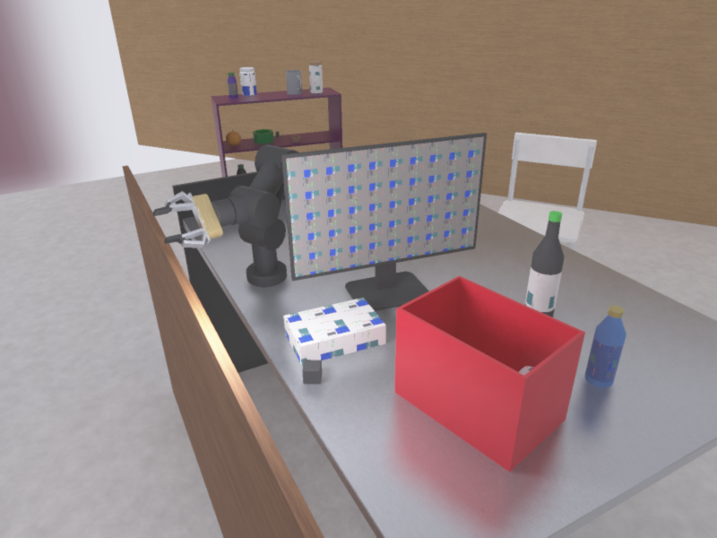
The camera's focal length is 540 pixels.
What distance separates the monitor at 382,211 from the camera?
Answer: roughly 1.45 m
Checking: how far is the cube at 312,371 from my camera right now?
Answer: roughly 1.21 m
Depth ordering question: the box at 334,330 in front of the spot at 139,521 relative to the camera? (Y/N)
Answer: Y
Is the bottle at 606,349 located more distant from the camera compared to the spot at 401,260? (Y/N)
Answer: N
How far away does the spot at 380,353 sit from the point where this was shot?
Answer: roughly 1.33 m
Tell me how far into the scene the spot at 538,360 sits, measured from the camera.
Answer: roughly 1.12 m
